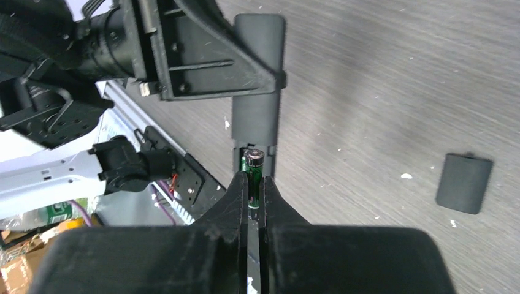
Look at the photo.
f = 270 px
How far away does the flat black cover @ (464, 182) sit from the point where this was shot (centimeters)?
About 26.7 cm.
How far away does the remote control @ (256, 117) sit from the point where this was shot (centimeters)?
About 20.1 cm.
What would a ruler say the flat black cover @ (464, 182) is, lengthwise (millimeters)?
close to 61 mm
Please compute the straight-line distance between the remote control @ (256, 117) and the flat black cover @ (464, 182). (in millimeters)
Around 228 mm.
